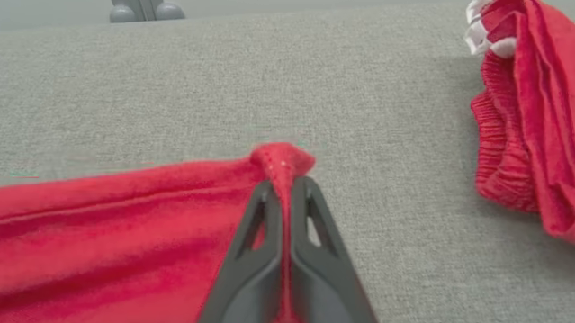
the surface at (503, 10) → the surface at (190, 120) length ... 7in
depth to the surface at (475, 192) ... 8in
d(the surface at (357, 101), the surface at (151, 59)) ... 6in
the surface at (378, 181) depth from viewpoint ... 9in
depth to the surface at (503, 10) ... 9in
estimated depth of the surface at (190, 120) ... 10in
